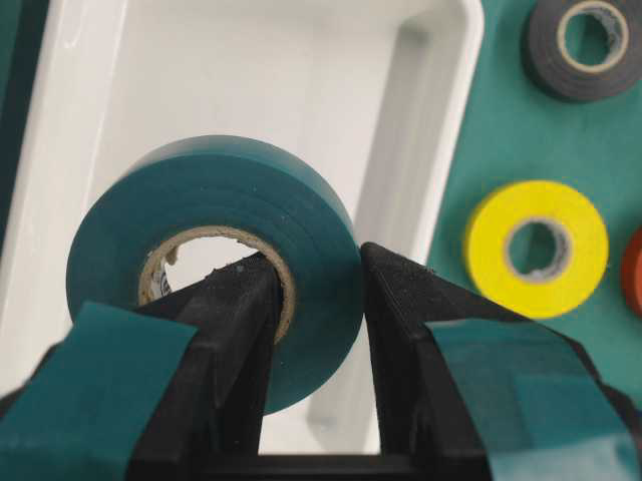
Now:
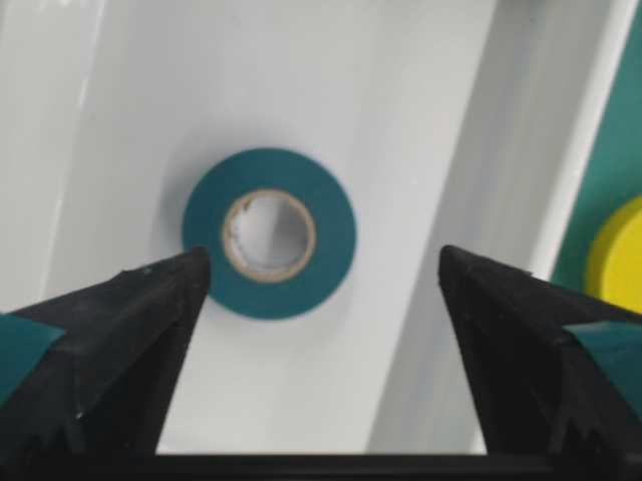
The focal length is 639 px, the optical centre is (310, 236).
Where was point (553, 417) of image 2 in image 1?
on the gripper
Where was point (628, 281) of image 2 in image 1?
[488, 253]
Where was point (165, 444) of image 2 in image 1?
hidden
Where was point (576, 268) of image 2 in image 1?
[456, 246]
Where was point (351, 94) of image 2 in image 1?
[291, 128]
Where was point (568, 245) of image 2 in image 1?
[450, 230]
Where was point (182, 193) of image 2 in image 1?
hidden
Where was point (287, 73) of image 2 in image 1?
[245, 114]
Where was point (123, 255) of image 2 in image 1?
hidden
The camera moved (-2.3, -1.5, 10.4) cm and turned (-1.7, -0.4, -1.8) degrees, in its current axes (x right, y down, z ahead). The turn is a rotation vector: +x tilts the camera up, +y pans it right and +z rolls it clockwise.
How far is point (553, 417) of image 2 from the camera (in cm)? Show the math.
In image 1: it moves with the camera, so can't triangulate
Depth: about 9.0 cm
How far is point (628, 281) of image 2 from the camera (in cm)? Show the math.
In image 1: (488, 253)
Lens distortion: small
Corrected for the turn = (488, 253) rotated by (1.7, 0.4, 1.8) degrees = (492, 240)
Parallax in x = 492 - 628 = -136 px
Pixels from centre = 492 - 310 = 182 px
Depth = (focal length * move right - pixels from centre * move ahead) / parallax = (639 * (-2.3) - 182 * 10.4) / (-136) = (-1469.7 - 1892.8) / (-136) = -3362.5 / (-136) = 24.7 cm
